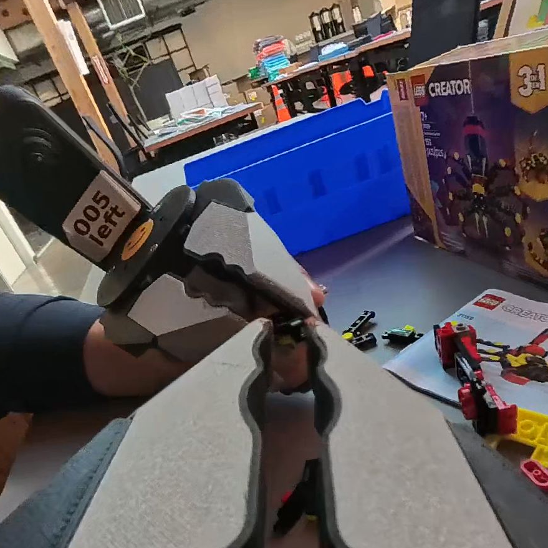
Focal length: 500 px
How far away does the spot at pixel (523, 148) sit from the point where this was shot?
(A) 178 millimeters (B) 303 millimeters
(B)
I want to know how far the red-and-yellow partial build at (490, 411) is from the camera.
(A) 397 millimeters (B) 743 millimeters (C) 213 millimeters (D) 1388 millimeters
(C)
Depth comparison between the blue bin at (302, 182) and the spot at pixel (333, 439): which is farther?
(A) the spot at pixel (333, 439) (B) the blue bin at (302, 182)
(B)
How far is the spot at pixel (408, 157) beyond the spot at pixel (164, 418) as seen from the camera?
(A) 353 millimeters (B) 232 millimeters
(A)
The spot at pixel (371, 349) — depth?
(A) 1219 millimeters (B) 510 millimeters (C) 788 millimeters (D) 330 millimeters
(D)
